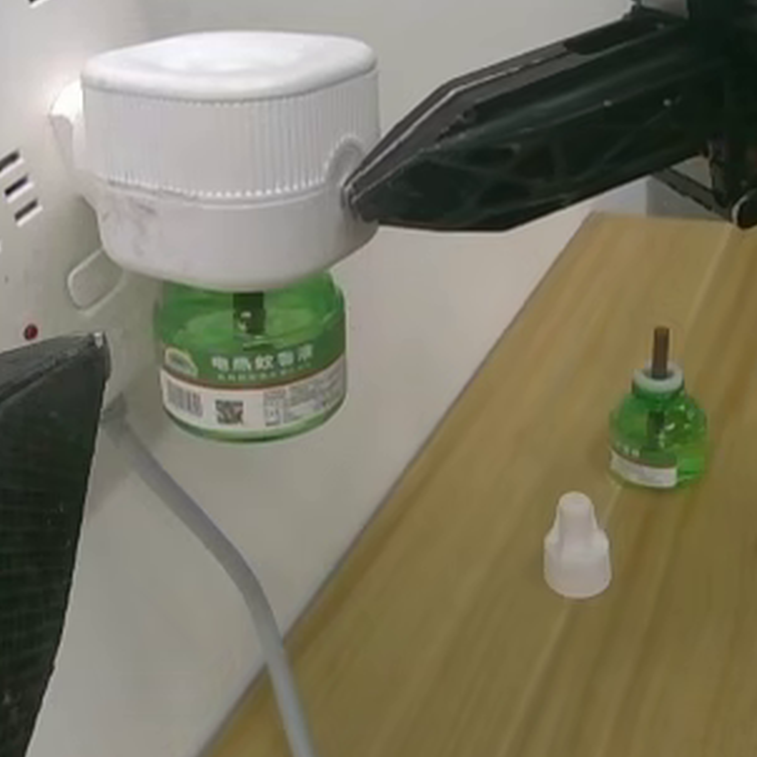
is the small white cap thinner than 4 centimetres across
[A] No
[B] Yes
[B] Yes
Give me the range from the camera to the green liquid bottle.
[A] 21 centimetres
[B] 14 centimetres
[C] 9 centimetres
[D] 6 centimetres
[A] 21 centimetres
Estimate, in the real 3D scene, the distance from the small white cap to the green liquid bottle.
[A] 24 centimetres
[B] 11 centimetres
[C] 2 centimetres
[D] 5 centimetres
[A] 24 centimetres
